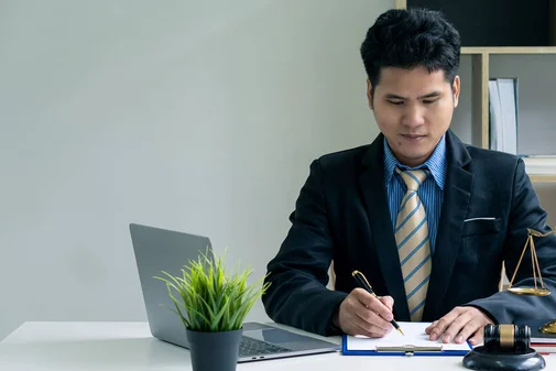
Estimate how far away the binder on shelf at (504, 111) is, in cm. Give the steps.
Endpoints: (502, 78), (504, 152)
Physical size: about 16.1 cm
Size in the image = sqrt((504 - 502)^2 + (152 - 78)^2) = 74 px
Focal length: about 1540 px
Distance = focal length * physical size / size in the image = 1540 * 16.1 / 74 = 335.1 cm
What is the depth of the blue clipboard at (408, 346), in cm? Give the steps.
Endpoints: (341, 344), (470, 350)
Physical size: about 19.7 cm
Size in the image = sqrt((470 - 341)^2 + (350 - 344)^2) = 129 px
Distance = focal length * physical size / size in the image = 1540 * 19.7 / 129 = 235.2 cm
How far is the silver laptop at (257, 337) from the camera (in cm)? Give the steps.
Endpoints: (143, 293), (339, 345)
Physical size: about 31.8 cm
Size in the image = sqrt((339 - 143)^2 + (345 - 293)^2) = 203 px
Distance = focal length * physical size / size in the image = 1540 * 31.8 / 203 = 241.2 cm
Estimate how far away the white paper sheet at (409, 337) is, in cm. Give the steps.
Endpoints: (345, 340), (466, 340)
Physical size: about 18.8 cm
Size in the image = 466 - 345 = 121 px
Distance = focal length * physical size / size in the image = 1540 * 18.8 / 121 = 239.3 cm
